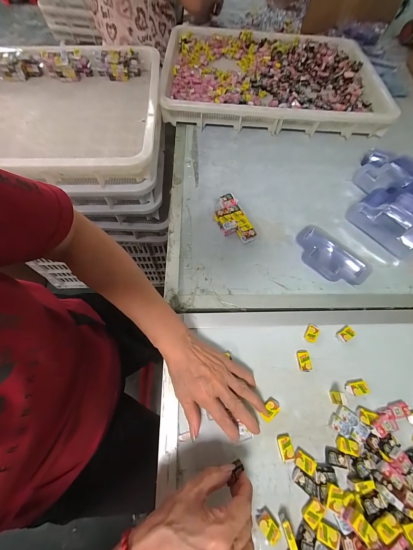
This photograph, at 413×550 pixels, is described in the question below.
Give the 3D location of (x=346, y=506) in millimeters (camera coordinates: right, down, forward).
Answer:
(171, 284, 270)

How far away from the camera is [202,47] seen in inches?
29.51

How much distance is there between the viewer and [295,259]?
0.43 metres

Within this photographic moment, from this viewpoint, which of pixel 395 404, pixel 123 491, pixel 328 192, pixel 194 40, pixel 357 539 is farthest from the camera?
pixel 194 40

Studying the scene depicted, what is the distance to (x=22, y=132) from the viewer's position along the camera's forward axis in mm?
527

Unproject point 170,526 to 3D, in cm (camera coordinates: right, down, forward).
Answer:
(-3.2, 22.4, 19.7)

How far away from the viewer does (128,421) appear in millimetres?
469

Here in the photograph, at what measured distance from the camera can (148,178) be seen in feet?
1.62

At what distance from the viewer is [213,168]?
54.7cm

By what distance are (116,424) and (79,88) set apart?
884mm

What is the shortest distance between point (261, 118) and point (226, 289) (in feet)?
1.57

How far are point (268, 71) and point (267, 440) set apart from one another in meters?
0.97

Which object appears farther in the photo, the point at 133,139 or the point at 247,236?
the point at 133,139

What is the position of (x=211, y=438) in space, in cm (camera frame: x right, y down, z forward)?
(0.7, 22.3, 30.2)

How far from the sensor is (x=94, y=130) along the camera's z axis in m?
0.57

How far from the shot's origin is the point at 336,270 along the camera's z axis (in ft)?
1.35

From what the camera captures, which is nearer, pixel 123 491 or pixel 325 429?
pixel 325 429

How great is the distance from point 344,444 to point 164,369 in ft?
0.87

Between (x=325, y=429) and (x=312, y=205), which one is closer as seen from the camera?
(x=325, y=429)

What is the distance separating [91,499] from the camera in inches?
15.00

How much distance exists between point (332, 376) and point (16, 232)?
448 mm

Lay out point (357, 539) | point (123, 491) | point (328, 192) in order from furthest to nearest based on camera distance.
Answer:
1. point (328, 192)
2. point (123, 491)
3. point (357, 539)

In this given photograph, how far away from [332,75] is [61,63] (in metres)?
0.80
